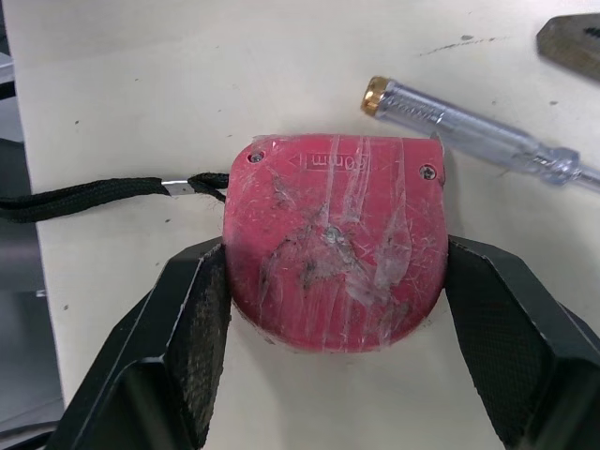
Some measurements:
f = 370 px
Find the true width of the red tape measure seen at x=333, y=267. Measure in millimetres. Return JSON.

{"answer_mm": 55}

